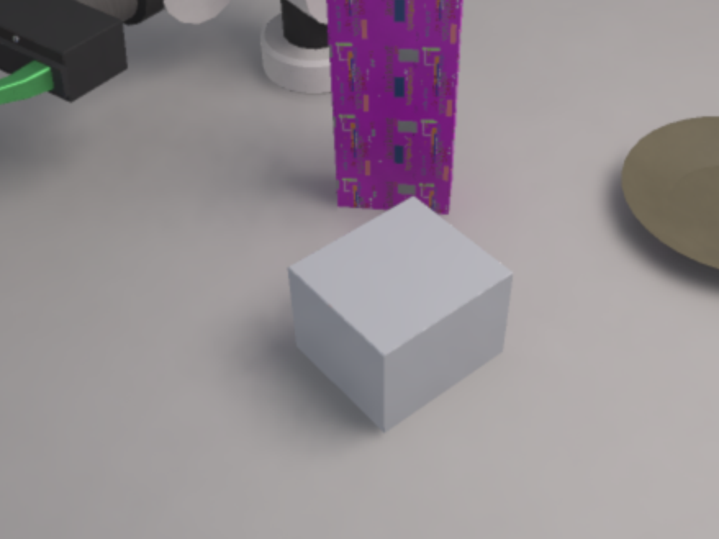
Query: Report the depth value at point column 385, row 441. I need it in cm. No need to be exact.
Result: 61cm.
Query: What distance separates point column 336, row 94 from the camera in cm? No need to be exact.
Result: 69cm.
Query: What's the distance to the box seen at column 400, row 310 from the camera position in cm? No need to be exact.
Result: 58cm.
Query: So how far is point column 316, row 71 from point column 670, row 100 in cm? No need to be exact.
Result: 31cm.
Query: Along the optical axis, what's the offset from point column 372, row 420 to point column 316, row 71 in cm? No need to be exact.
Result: 23cm.
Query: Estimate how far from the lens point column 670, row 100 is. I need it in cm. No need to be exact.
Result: 85cm.
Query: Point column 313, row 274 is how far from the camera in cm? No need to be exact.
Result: 60cm.
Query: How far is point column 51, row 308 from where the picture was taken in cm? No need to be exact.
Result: 69cm.
